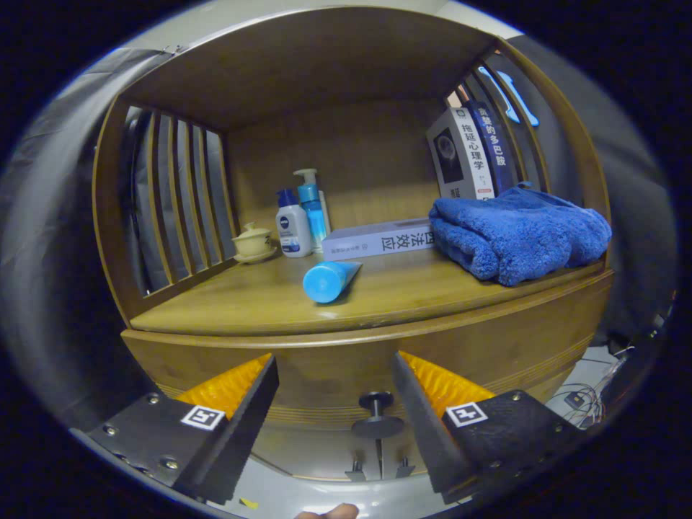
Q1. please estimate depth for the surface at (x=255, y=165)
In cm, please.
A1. 45.4cm

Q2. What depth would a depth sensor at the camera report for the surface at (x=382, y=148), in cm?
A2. 43.6cm

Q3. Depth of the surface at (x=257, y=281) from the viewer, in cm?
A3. 28.1cm

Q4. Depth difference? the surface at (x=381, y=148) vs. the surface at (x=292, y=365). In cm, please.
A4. 29.7cm

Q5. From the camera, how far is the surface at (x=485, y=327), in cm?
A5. 12.9cm

